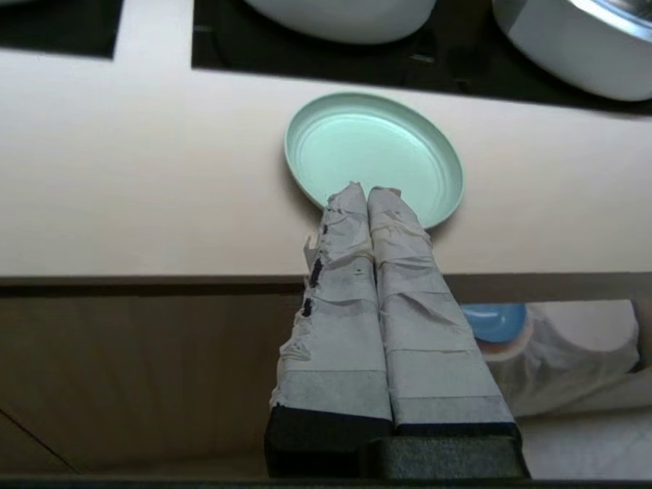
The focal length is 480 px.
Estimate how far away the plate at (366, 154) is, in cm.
51.4
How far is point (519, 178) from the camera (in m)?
0.57
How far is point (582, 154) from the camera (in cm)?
62.3
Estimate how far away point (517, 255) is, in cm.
49.5
